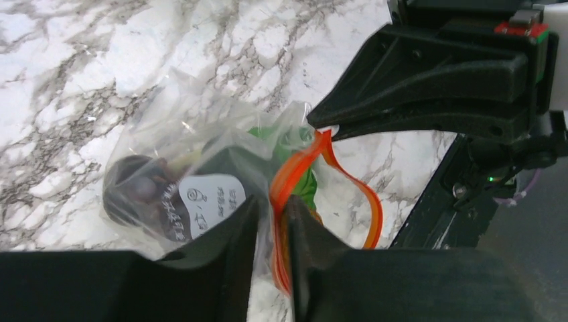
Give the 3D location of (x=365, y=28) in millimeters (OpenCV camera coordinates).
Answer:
(137, -238, 505)

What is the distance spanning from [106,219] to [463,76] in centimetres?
33.8

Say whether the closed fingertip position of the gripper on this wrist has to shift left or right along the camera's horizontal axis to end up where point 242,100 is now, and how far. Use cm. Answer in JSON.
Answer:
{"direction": "left", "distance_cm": 5.5}

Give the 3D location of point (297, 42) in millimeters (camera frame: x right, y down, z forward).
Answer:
(17, -191, 453)

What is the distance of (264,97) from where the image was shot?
1.355 ft

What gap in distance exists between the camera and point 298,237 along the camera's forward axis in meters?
0.090

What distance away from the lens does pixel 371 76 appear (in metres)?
0.191

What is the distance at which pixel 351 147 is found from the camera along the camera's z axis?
43.8 cm

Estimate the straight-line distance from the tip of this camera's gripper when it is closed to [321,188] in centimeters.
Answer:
26.4

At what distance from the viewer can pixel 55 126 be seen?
32.5cm

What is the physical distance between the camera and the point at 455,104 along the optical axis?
6.63 inches

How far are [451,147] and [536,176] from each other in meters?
0.193

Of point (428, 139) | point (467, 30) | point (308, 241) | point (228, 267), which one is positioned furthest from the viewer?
point (428, 139)

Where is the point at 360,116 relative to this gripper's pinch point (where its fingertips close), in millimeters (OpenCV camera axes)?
(56, -50, 44)

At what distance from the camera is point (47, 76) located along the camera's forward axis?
1.098ft

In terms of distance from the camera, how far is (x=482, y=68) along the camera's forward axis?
0.138 meters

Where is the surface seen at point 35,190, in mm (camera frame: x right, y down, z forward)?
(-267, 28, 305)

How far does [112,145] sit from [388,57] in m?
0.313

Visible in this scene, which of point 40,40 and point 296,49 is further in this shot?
point 296,49

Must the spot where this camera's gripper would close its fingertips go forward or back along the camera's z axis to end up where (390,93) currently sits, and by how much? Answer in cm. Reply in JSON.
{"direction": "forward", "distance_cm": 2.6}

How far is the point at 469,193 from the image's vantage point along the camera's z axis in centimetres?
47.4

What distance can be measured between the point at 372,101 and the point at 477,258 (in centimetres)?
16.1

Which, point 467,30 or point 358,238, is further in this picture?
point 358,238

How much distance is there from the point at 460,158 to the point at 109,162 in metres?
0.525

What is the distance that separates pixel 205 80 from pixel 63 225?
9.27 inches

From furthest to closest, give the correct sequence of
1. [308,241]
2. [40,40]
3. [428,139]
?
[428,139]
[40,40]
[308,241]

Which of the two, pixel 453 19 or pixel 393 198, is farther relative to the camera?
pixel 393 198
